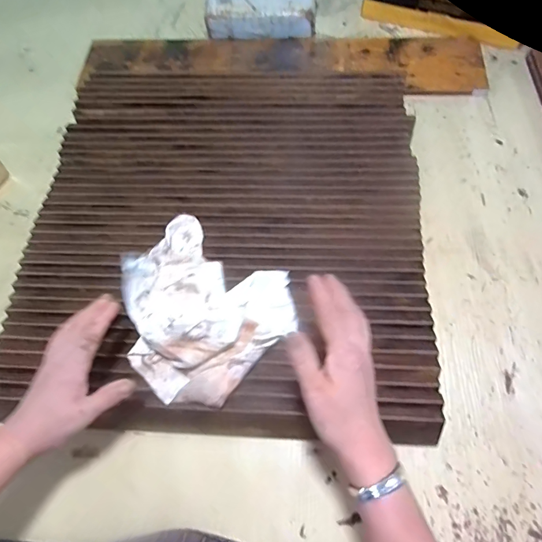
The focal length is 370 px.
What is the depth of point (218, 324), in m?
0.443
